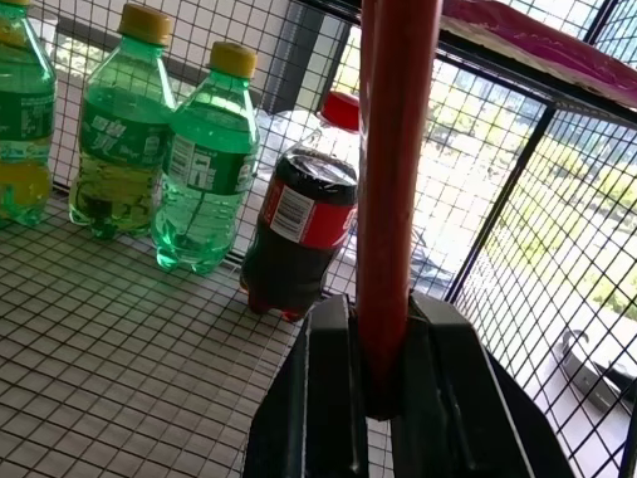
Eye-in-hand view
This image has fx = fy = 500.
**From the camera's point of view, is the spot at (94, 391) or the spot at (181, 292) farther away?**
The spot at (181, 292).

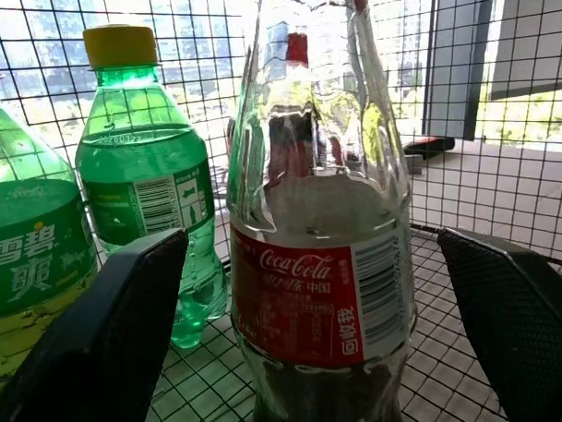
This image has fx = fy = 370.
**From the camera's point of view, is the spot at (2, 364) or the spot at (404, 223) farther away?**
The spot at (2, 364).

